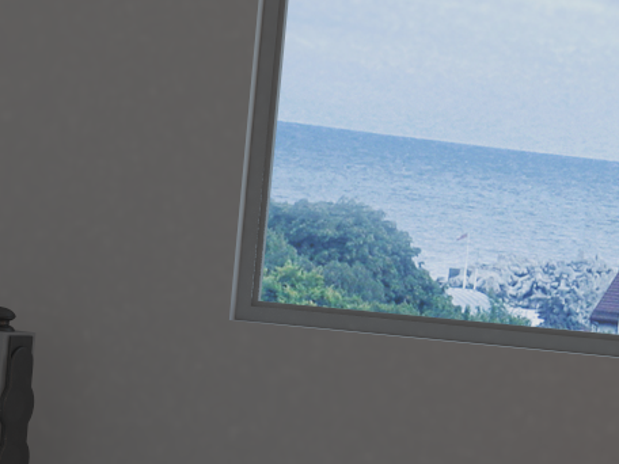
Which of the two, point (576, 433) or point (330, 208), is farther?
point (330, 208)

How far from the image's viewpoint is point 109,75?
401 cm

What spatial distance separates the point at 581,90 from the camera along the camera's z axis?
13.0 ft

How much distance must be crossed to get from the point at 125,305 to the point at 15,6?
1074 mm

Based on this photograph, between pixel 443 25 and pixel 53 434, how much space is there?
1866mm

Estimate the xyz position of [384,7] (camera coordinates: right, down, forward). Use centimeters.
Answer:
(24, -73, 405)

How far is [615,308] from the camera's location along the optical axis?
391cm

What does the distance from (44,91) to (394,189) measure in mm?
1211

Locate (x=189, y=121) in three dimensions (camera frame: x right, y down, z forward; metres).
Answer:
(-0.39, -0.36, 3.97)

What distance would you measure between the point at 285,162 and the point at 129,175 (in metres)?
0.52

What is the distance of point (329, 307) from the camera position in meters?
4.01

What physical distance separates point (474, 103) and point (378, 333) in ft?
2.65

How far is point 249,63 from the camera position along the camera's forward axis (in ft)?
13.0

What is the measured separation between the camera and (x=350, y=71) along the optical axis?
405cm

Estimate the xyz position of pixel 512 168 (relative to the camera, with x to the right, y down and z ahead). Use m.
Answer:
(0.65, -0.20, 3.97)

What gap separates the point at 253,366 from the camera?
3895mm

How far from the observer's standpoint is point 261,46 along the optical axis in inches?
160

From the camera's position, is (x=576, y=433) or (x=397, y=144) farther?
(x=397, y=144)

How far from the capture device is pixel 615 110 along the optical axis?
395 centimetres

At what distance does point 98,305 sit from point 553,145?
157 cm
